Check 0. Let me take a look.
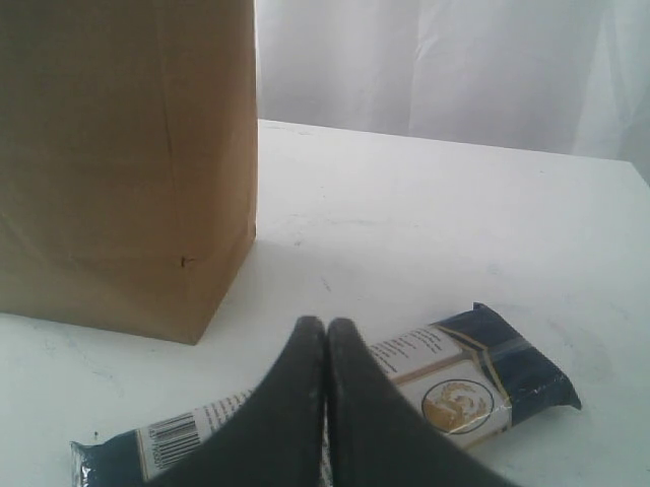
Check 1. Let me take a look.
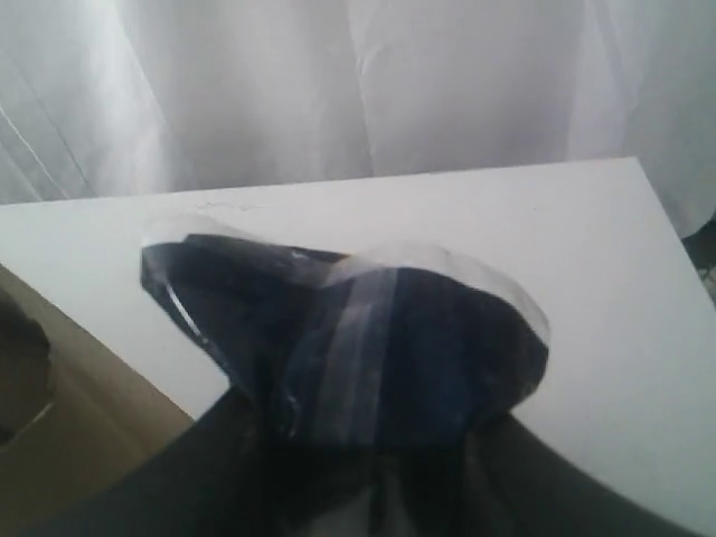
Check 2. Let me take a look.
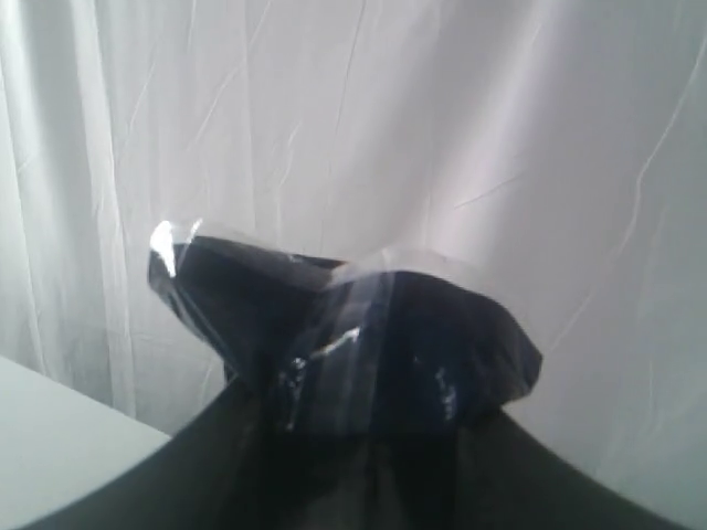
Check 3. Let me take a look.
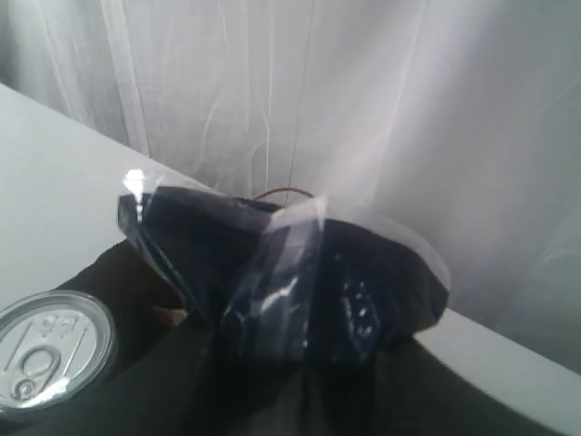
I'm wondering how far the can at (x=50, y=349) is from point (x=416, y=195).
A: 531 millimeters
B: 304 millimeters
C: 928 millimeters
A
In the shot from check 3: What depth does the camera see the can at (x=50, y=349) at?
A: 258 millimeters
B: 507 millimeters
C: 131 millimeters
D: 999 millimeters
A
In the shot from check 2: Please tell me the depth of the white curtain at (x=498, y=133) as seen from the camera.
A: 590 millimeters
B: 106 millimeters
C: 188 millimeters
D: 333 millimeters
A
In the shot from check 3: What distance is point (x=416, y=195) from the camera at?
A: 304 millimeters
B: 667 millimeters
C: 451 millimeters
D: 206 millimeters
B
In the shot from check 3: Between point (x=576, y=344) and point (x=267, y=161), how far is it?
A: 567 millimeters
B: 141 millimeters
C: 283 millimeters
A
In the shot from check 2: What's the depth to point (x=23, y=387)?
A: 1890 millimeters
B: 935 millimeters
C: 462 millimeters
B
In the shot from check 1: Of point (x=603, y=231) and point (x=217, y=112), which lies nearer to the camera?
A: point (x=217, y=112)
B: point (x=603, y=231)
B
